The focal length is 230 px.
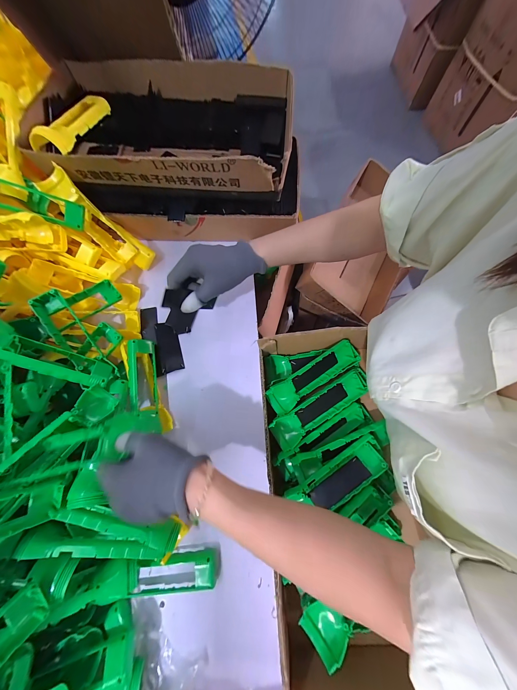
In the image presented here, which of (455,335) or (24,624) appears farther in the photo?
(24,624)

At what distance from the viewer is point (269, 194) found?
1.248 feet

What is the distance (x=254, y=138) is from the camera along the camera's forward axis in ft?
1.314

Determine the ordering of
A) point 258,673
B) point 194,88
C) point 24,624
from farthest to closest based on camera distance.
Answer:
point 194,88, point 258,673, point 24,624

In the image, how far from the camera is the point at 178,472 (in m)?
0.230

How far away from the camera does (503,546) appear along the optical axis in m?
0.152

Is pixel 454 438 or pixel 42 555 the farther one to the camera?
pixel 42 555

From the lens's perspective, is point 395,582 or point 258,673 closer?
point 395,582

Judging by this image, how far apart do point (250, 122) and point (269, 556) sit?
23.99 inches

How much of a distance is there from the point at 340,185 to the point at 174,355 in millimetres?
1568

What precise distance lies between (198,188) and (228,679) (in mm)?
688

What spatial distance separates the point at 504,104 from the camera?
0.949 m

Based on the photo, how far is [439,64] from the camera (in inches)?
47.83

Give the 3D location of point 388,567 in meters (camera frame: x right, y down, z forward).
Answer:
(0.118, 0.202, 0.209)

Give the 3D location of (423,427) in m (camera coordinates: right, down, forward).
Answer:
(0.147, 0.073, 0.205)

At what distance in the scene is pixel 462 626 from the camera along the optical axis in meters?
0.144

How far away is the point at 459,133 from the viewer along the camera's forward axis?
1.125m

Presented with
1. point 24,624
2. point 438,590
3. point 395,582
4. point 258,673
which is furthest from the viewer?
point 258,673

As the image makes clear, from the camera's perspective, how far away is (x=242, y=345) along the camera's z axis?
16.48 inches

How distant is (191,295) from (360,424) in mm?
337

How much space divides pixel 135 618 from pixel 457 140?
77.92 inches

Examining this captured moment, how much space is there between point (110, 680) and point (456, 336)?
523mm

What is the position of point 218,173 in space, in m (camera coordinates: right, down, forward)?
(-0.060, -0.254, 0.341)
